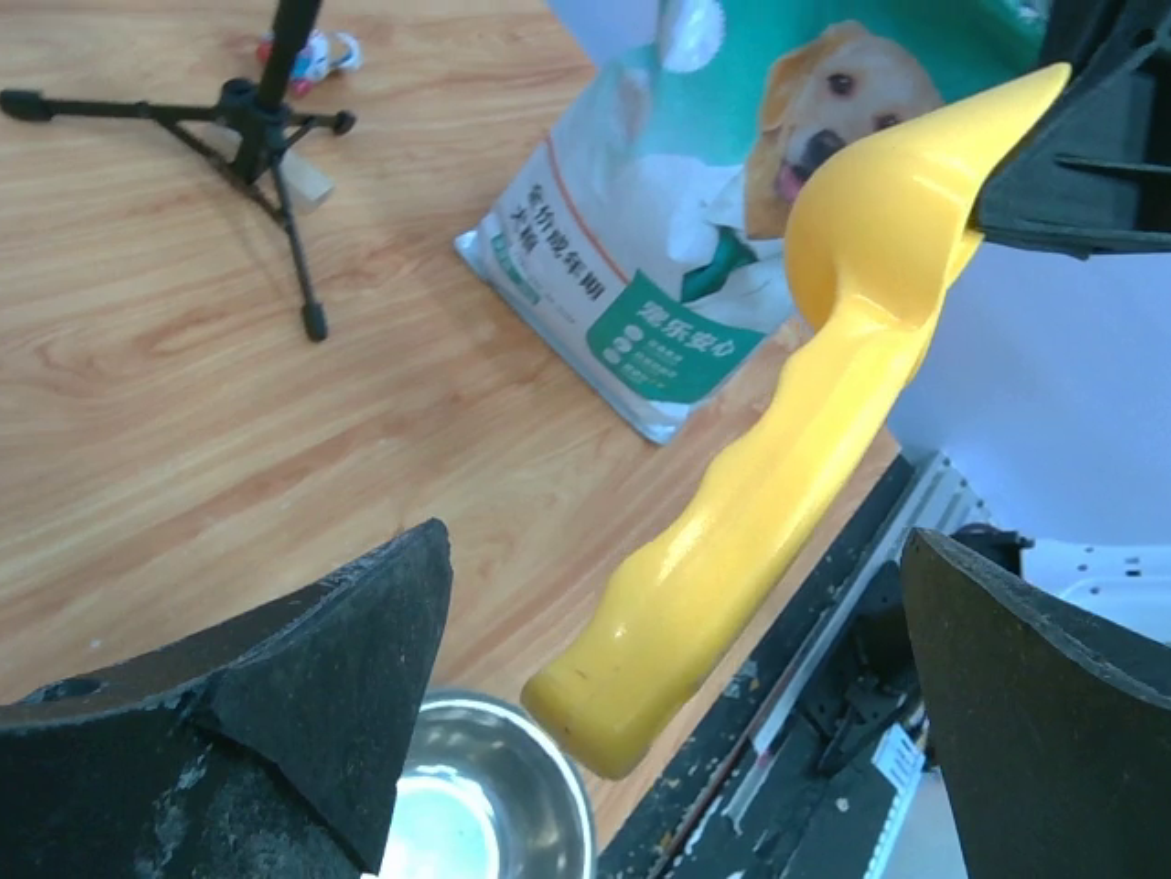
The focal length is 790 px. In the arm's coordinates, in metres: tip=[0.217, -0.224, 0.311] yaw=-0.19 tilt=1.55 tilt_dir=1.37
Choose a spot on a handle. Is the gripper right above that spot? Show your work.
Handle: at (687, 590)
Going straight down, the gripper lands at: (674, 539)
Error right in the picture ≈ -0.001 m
Error up in the picture ≈ -0.014 m
Picture right, in the arm's axes = (cos(yaw), sin(yaw)) = (cos(-0.19), sin(-0.19)) = (0.982, -0.189)
Picture up, in the arm's axes = (-sin(yaw), cos(yaw)) = (0.189, 0.982)
Move = error right × picture right + error up × picture up = -0.001 × (0.982, -0.189) + (-0.014) × (0.189, 0.982) = (-0.004, -0.014) m
Goal = tip + move = (0.217, -0.224) + (-0.004, -0.014) = (0.213, -0.238) m
Distance to move = √((-0.004)² + (-0.014)²) = 0.015 m
Lined up (within 0.02 m)? 0.015 < 0.02, so yes
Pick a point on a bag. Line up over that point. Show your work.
Bag: at (621, 246)
Going straight down, the gripper lands at: (674, 539)
Error right in the picture ≈ 0.067 m, after correcting for the viewing angle (in raw pixels, the point is left of the landing spot)
Error up in the picture ≈ 0.311 m
Picture right, in the arm's axes = (cos(yaw), sin(yaw)) = (cos(-0.19), sin(-0.19)) = (0.982, -0.189)
Picture up, in the arm's axes = (-sin(yaw), cos(yaw)) = (0.189, 0.982)
Move = error right × picture right + error up × picture up = 0.067 × (0.982, -0.189) + 0.311 × (0.189, 0.982) = (0.125, 0.293) m
Goal = tip + move = (0.217, -0.224) + (0.125, 0.293) = (0.342, 0.069) m
Distance to move = √(0.125² + 0.293²) = 0.319 m
Lined up before the move (within 0.02 m)? 0.319 ≥ 0.02, so no
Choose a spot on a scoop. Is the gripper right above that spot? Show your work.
Scoop: at (880, 237)
Going straight down, the gripper lands at: (674, 539)
Error right in the picture ≈ 0.027 m
Error up in the picture ≈ 0.067 m
Picture right, in the arm's axes = (cos(yaw), sin(yaw)) = (cos(-0.19), sin(-0.19)) = (0.982, -0.189)
Picture up, in the arm's axes = (-sin(yaw), cos(yaw)) = (0.189, 0.982)
Move = error right × picture right + error up × picture up = 0.027 × (0.982, -0.189) + 0.067 × (0.189, 0.982) = (0.039, 0.061) m
Goal = tip + move = (0.217, -0.224) + (0.039, 0.061) = (0.256, -0.163) m
Distance to move = √(0.039² + 0.061²) = 0.072 m
Lined up (within 0.02 m)? 0.072 ≥ 0.02, so no
